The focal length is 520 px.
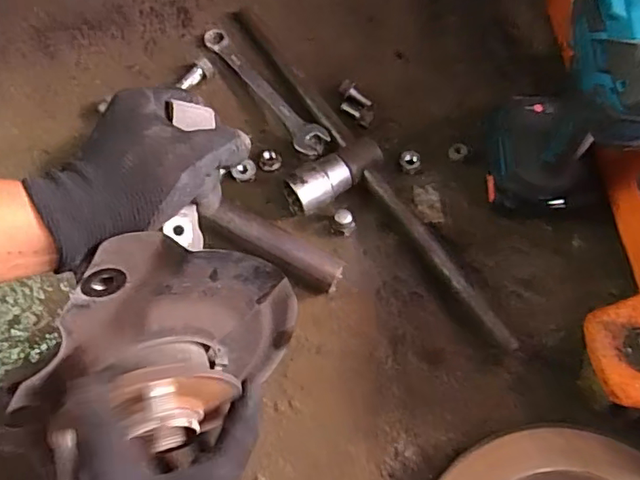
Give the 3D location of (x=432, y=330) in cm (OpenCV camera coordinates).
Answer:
(10.0, 8.1, 46.5)

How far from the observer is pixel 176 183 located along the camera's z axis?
29.0 centimetres

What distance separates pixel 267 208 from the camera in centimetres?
51.5

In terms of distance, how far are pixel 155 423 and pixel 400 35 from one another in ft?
1.59

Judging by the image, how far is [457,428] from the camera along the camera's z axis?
43.1cm

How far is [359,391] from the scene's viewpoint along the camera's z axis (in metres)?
0.45

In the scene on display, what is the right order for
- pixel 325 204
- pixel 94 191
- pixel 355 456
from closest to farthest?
pixel 94 191 → pixel 355 456 → pixel 325 204

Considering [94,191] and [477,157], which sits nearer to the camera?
[94,191]

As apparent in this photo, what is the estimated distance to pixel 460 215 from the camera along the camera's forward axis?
51.2 cm

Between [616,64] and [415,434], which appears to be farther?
[415,434]

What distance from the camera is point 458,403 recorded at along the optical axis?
43.9 centimetres

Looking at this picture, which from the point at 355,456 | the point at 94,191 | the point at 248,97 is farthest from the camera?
the point at 248,97

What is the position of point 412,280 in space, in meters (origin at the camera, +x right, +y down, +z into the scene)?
(0.085, 0.037, 0.483)

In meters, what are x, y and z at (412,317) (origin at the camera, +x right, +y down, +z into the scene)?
(0.084, 0.070, 0.472)

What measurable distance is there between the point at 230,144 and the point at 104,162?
72 mm

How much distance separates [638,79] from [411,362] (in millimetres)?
276

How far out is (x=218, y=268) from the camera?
314 millimetres

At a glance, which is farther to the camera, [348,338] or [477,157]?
[477,157]

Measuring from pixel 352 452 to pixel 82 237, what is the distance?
0.28 metres

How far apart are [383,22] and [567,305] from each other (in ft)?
1.21

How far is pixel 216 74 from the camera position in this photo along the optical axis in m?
0.57

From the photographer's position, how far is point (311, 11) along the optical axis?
61.5 cm

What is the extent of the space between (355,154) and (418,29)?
20.1cm
